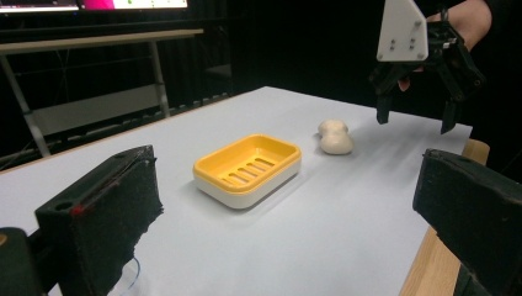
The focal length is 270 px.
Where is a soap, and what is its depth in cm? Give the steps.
Location: (335, 136)
Edge pixels: (320, 137), (350, 137)
Apparent span = 350 − 320 = 30 px
True span ≈ 4.5 cm
Distance = focal length × true span / apparent span = 270 × 4.5 / 30 = 40.5 cm
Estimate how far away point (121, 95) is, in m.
1.735
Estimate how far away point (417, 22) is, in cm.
27.7
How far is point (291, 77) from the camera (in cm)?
103.1
